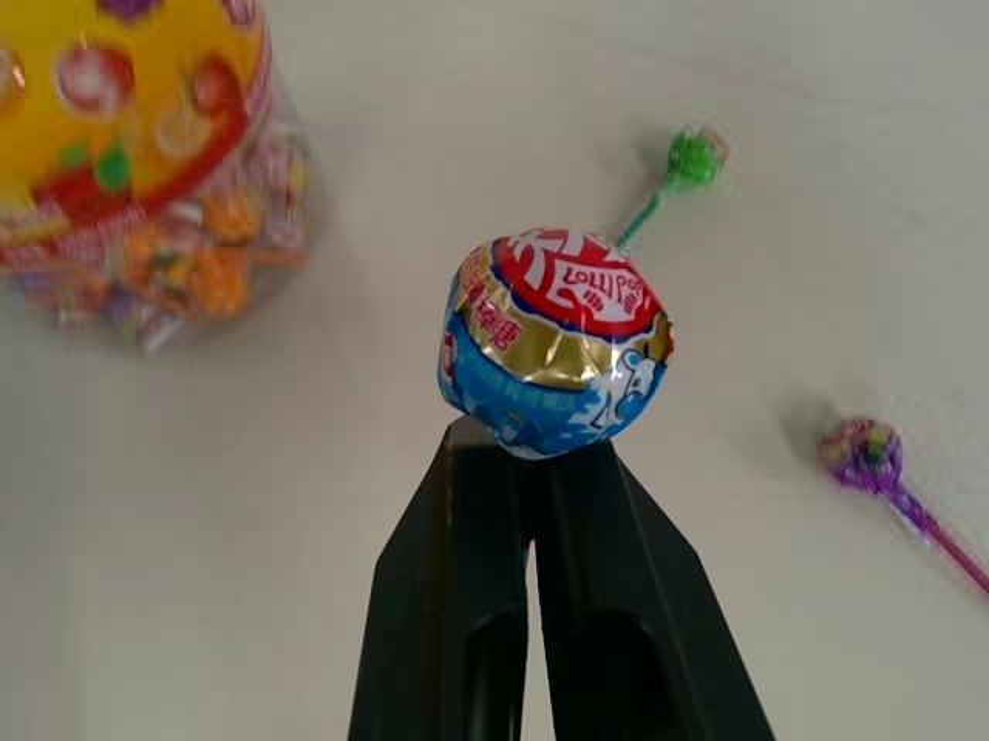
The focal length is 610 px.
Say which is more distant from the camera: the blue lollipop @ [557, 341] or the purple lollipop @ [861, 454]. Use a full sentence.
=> Of the blue lollipop @ [557, 341] and the purple lollipop @ [861, 454], the one farther from the camera is the purple lollipop.
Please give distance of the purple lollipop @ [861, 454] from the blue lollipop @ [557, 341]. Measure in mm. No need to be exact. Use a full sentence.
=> The estimated distance from the blue lollipop @ [557, 341] to the purple lollipop @ [861, 454] is 179mm.
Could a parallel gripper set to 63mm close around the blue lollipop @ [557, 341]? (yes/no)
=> yes
